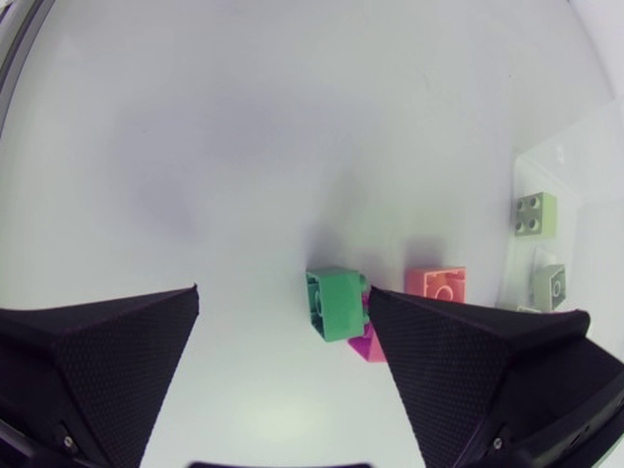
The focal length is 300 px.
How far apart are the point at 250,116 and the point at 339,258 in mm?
95

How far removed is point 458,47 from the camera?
19.5 centimetres

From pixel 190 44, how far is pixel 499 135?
241 millimetres

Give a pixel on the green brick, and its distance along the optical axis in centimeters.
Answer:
(334, 302), 13.1 centimeters

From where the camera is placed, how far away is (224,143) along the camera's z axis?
6.02 inches

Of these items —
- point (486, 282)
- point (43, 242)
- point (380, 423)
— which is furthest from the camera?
point (486, 282)

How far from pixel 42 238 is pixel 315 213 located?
6.76 inches

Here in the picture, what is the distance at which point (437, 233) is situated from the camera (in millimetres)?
180

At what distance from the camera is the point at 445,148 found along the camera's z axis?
0.184 metres

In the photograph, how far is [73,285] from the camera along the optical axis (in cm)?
13.1

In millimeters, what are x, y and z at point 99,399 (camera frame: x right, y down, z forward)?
(-44, 37, 44)

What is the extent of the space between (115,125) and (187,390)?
16.3 centimetres

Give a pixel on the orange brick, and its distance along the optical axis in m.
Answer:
(437, 282), 0.158 m

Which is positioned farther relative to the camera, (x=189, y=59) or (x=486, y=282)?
(x=486, y=282)

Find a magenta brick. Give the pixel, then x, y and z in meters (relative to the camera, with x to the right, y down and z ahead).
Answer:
(367, 341), at (0.028, 0.054, 0.141)

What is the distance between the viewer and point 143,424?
2.36 inches

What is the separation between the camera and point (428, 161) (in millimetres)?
180

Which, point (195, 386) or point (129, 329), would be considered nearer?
point (129, 329)

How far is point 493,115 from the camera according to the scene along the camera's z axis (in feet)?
0.650

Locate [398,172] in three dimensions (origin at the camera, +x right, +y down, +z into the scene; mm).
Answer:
(54, -37, 175)
